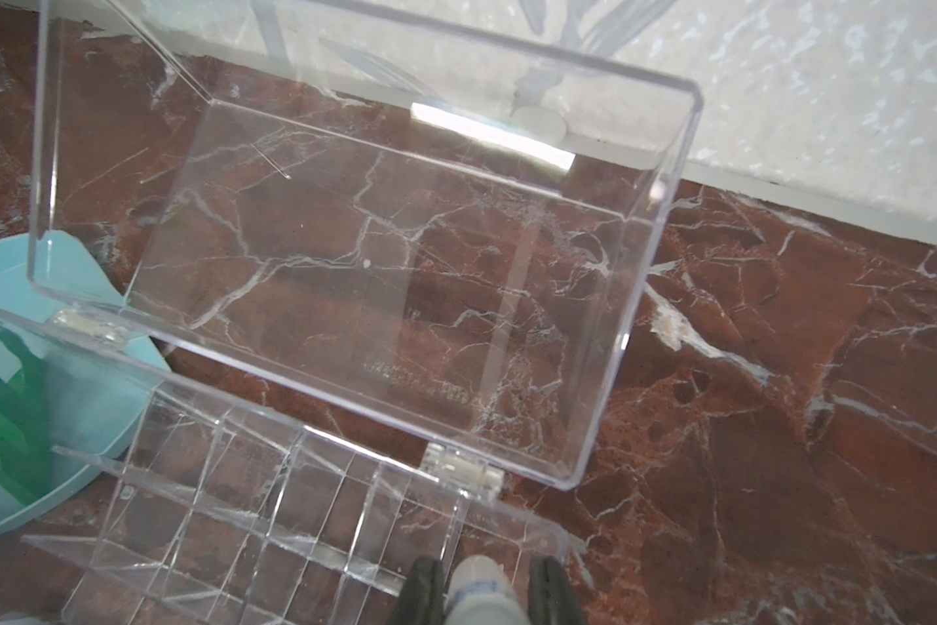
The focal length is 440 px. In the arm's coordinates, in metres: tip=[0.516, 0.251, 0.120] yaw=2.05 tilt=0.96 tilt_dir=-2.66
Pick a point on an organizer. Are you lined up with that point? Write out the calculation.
Organizer: at (368, 203)
Going straight down, the gripper lands at: (484, 575)
Error right in the image ≈ -0.073 m
Error up in the image ≈ 0.190 m
Image right, in the arm's axes = (cos(yaw), sin(yaw)) = (cos(2.05), sin(2.05)) = (-0.461, 0.887)
Image up, in the arm's axes = (-sin(yaw), cos(yaw)) = (-0.887, -0.461)
Move = error right * image right + error up * image up = -0.073 * (-0.461, 0.887) + 0.190 * (-0.887, -0.461) = (-0.135, -0.152) m
Target = tip + move = (0.516, 0.251) + (-0.135, -0.152) = (0.381, 0.099) m
Length of the move = sqrt((-0.135)^2 + (-0.152)^2) = 0.203 m
Lined up (within 0.02 m)? 0.203 >= 0.02, so no
